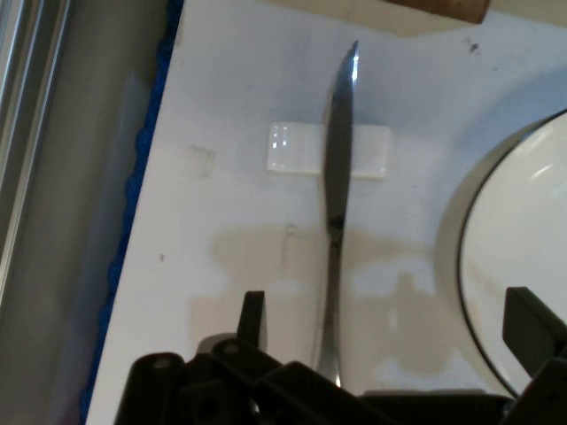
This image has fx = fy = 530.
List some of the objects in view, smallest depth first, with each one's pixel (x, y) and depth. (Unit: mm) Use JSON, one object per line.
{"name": "white plate", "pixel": [515, 234], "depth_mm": 297}
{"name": "silver table knife", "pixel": [337, 166], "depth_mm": 320}

